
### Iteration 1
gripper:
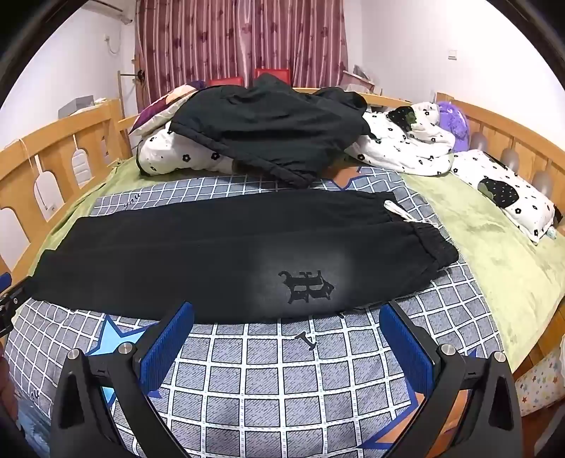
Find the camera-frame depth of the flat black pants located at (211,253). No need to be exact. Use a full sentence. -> The flat black pants located at (211,253) are at a depth of 340 mm.
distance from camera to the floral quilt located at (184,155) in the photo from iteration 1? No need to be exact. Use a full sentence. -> The estimated depth of the floral quilt located at (184,155) in the photo from iteration 1 from the camera is 591 mm.
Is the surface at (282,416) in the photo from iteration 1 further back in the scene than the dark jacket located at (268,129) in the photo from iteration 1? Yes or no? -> no

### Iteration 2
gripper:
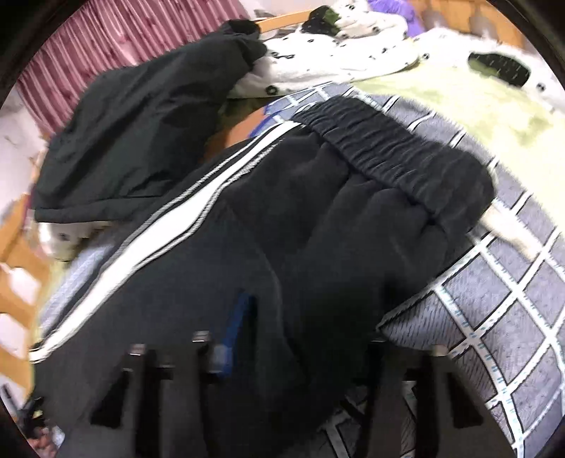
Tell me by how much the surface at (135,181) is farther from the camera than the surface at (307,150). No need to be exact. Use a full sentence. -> The depth gap between the surface at (307,150) and the farther surface at (135,181) is 56 mm.
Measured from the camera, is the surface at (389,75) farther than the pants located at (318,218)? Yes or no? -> yes
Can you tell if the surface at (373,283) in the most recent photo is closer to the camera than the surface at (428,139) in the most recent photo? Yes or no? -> yes

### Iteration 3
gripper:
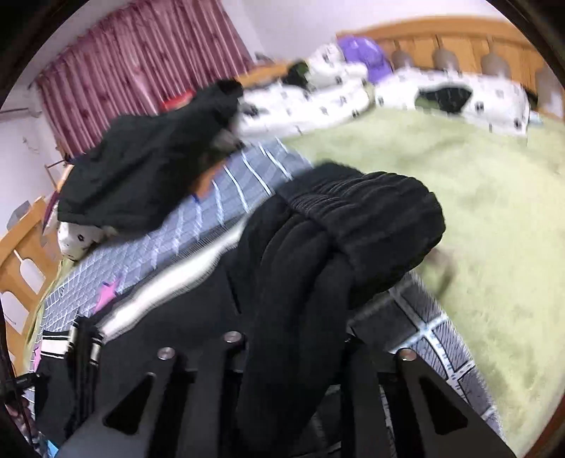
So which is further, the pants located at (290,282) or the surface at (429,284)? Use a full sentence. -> When the pants located at (290,282) and the surface at (429,284) are compared by camera distance, the farther is the surface at (429,284).
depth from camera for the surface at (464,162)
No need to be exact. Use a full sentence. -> In this image, the depth of the surface at (464,162) is roughly 219 mm.
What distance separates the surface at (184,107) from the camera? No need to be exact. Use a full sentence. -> In this image, the depth of the surface at (184,107) is roughly 407 mm.
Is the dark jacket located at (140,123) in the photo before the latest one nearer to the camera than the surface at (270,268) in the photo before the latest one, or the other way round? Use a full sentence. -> In the comparison between the surface at (270,268) in the photo before the latest one and the dark jacket located at (140,123) in the photo before the latest one, the closer to the camera is the surface at (270,268) in the photo before the latest one.
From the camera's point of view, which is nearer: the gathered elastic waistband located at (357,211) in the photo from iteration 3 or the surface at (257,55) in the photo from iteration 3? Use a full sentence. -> Weighing the gathered elastic waistband located at (357,211) in the photo from iteration 3 against the surface at (257,55) in the photo from iteration 3 for camera distance, the nearer is the gathered elastic waistband located at (357,211) in the photo from iteration 3.
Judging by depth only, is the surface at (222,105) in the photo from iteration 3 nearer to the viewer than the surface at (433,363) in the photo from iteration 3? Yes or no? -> no
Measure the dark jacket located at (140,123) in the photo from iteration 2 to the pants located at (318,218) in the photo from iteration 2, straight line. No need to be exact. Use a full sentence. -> Going straight from the dark jacket located at (140,123) in the photo from iteration 2 to the pants located at (318,218) in the photo from iteration 2 covers 256 mm.
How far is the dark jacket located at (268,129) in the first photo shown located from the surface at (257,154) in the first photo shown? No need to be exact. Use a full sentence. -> Measured point to point, the dark jacket located at (268,129) in the first photo shown and the surface at (257,154) in the first photo shown are 72 mm apart.
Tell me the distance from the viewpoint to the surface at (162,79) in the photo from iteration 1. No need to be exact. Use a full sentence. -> The surface at (162,79) in the photo from iteration 1 has a depth from the camera of 1589 mm.
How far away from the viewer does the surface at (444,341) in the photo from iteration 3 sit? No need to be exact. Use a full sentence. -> The surface at (444,341) in the photo from iteration 3 lies at roughly 93 mm from the camera.
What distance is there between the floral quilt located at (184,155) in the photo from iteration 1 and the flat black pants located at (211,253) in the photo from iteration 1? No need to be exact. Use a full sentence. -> The floral quilt located at (184,155) in the photo from iteration 1 and the flat black pants located at (211,253) in the photo from iteration 1 are 431 mm apart.
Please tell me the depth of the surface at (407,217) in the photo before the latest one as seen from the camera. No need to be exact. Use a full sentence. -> From the lens, the surface at (407,217) in the photo before the latest one is about 110 mm away.
